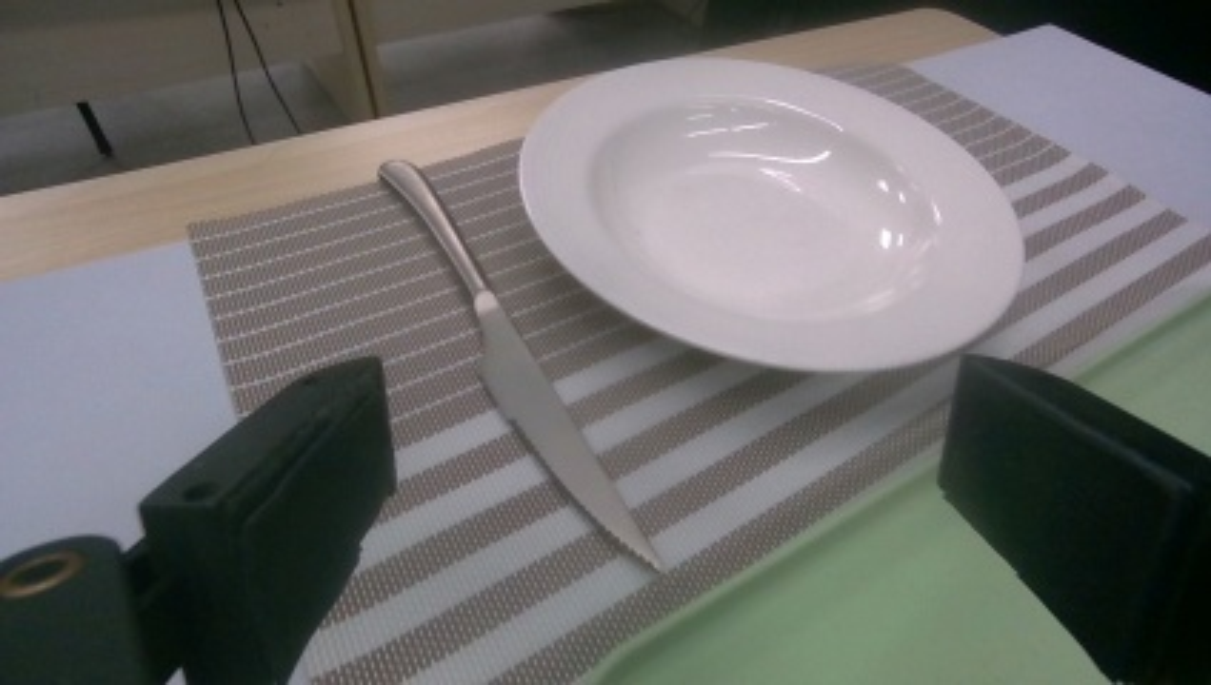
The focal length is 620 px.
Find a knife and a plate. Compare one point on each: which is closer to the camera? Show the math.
Knife: at (521, 386), depth ≈ 22.5 cm
Plate: at (772, 206), depth ≈ 30.0 cm
Compare the depths: 22.5 < 30.0
Closer to the camera: knife
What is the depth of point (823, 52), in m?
0.44
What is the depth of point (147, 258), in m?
0.26
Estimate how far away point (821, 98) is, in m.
0.32
